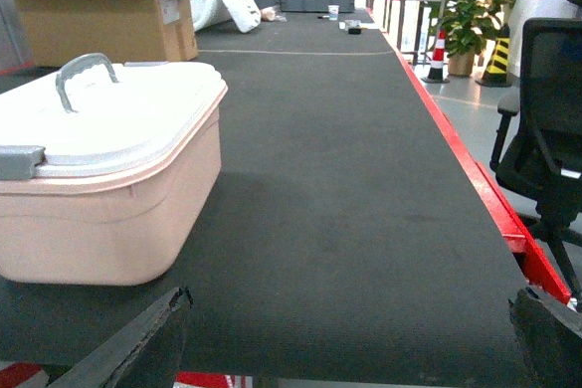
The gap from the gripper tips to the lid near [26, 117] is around 0.428 meters.
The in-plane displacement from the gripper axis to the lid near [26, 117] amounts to 0.295 meters left and 0.049 meters down.
